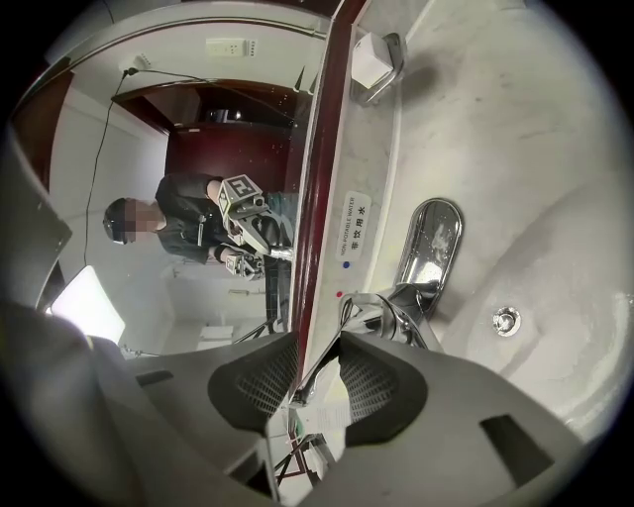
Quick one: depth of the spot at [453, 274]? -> About 132 mm.
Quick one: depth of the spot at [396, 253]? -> About 202 mm.
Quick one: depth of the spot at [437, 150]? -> About 136 mm.
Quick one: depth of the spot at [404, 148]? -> About 178 mm.
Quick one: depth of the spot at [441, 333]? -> About 136 mm.
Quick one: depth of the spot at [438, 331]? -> About 140 mm.
